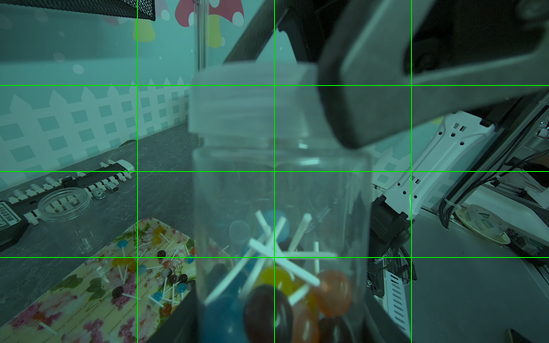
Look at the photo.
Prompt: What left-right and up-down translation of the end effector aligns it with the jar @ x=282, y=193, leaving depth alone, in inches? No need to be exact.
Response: Right 0 inches / up 2 inches.

